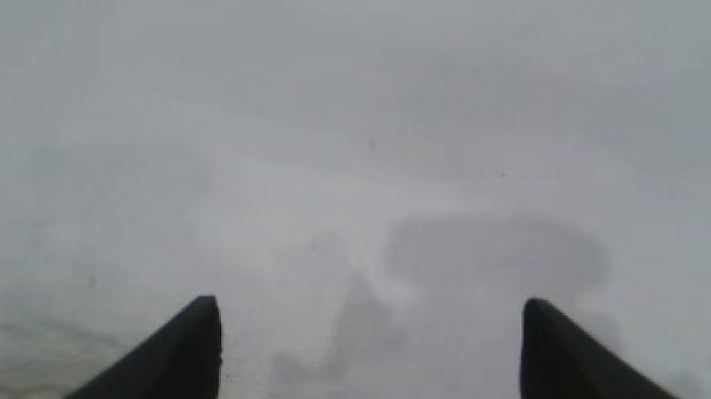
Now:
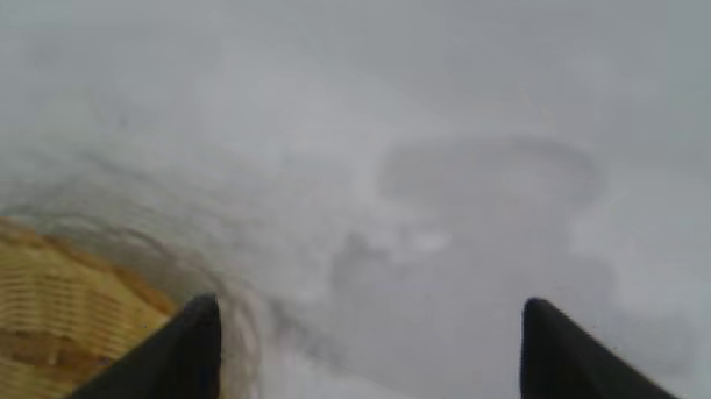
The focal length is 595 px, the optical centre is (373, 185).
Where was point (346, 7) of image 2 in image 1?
[306, 154]
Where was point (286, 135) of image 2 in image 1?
[260, 283]
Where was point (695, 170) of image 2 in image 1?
[658, 278]
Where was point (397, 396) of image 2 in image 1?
out of view
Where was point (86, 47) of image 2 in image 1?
[63, 218]
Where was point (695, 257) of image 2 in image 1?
[675, 367]
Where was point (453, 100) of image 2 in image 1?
[416, 232]
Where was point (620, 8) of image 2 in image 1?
[560, 130]
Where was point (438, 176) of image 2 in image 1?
[411, 308]
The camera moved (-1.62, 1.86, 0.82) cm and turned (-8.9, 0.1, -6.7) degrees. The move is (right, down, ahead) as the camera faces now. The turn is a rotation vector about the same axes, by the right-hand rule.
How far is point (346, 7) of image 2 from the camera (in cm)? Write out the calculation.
Match in image 1: (306, 154)
Lens distortion: small
With the camera's turn undone = (306, 154) rotated by (8.9, -0.1, 6.7) degrees = (313, 52)
Shift in y = 52 − 7 = 45 px
Pixels from centre = 52 − 185 = -133 px
Depth = (focal length × move down − pixels from centre × move ahead) / shift = (595 × 1.86 − (-133) × 0.82) / 45 = (1106.7 − (-109.06)) / 45 = 1215.76 / 45 = 27.0 cm
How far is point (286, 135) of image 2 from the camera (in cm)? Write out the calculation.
Match in image 1: (260, 283)
Lens distortion: small
With the camera's turn undone = (260, 283) rotated by (8.9, -0.1, 6.7) degrees = (255, 176)
Shift in y = 176 − 135 = 41 px
Pixels from centre = 176 − 185 = -9 px
Depth = (focal length × move down − pixels from centre × move ahead) / shift = (595 × 1.86 − (-9) × 0.82) / 41 = (1106.7 − (-7.38)) / 41 = 1114.08 / 41 = 27.2 cm
